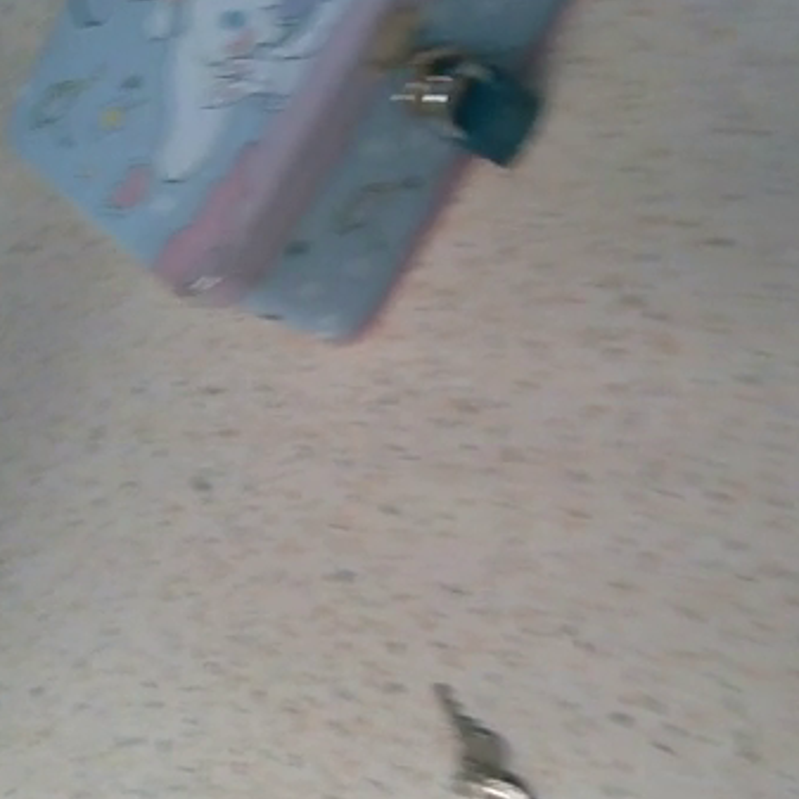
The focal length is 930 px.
Could you work out the 3D offset from the gripper's fingertips to the key? Three numbers please, in cm, along the camera axes: x right, y down, z forward.
[3.0, 7.5, 16.3]
Work out the vector from the gripper's fingertips to the padlock, giving x, y, z in cm along the camera axes x right, y down, z forward.
[2.0, -11.7, 17.2]
